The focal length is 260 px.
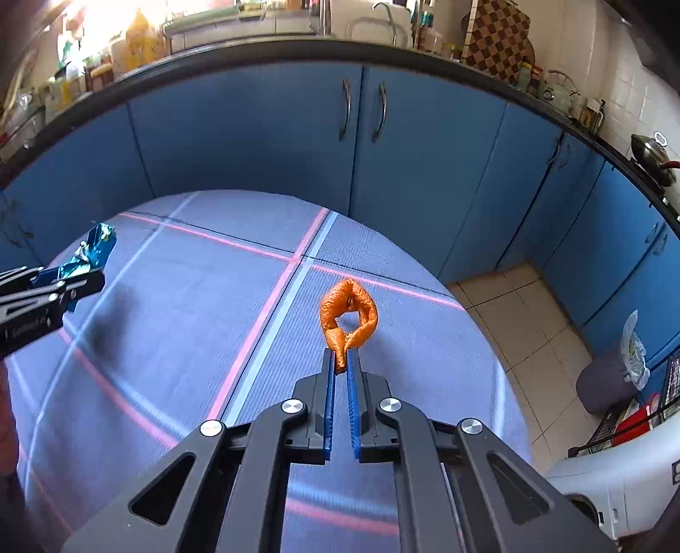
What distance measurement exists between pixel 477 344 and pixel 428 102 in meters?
0.439

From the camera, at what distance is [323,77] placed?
0.297 m

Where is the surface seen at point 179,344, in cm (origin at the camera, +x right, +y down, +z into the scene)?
(-10.8, 3.8, 15.1)

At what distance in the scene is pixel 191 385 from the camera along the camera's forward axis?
135mm

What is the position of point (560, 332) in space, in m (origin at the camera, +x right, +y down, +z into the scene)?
(1.026, 0.200, 0.876)

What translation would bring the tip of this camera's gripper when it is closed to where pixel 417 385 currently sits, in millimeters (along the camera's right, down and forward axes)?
(46, 22, 17)

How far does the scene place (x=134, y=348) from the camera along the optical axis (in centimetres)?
14.4

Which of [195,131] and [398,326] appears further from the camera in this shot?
[195,131]

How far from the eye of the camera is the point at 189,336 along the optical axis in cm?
15.5

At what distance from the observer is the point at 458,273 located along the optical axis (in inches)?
36.03

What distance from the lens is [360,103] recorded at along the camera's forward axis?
1.144 feet

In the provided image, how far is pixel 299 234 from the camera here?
0.725ft

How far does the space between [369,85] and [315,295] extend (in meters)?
0.368

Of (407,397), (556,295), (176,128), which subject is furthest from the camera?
(556,295)

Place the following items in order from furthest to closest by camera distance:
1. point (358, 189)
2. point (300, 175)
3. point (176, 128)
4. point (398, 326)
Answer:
point (358, 189) > point (300, 175) > point (176, 128) > point (398, 326)

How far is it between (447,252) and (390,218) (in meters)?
0.305

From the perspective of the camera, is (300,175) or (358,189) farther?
(358,189)

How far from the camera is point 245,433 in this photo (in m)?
0.067

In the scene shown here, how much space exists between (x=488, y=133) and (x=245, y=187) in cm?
54.0

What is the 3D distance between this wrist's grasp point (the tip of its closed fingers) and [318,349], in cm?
3.3

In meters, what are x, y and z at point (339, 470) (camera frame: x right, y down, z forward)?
(0.000, 0.096, 0.114)

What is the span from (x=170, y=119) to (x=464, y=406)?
0.473 meters

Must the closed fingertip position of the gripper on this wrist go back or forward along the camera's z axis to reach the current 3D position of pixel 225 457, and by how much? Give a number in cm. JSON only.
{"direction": "back", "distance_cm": 7.4}

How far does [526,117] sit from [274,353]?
75.7 centimetres

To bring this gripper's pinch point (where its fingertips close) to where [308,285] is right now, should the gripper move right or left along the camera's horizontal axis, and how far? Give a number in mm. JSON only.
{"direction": "left", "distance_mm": 23}

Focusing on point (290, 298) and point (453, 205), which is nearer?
point (290, 298)

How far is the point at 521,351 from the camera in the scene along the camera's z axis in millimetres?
816
